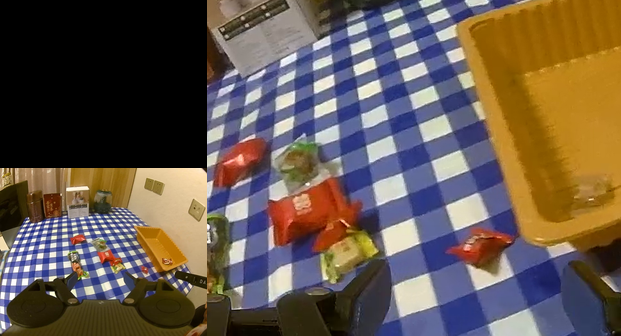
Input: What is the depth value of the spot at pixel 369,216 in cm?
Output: 39.6 centimeters
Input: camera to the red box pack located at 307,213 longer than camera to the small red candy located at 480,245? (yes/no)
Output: Yes
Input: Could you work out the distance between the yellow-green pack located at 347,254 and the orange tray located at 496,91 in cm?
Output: 17.0 centimeters
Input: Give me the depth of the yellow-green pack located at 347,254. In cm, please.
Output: 36.0 centimeters
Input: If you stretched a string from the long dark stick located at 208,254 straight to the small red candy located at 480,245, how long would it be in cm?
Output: 25.0 centimeters
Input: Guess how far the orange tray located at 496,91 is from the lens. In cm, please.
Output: 36.4 centimeters
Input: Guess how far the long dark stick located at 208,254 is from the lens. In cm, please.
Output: 40.6 centimeters
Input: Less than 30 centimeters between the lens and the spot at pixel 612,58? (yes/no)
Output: No
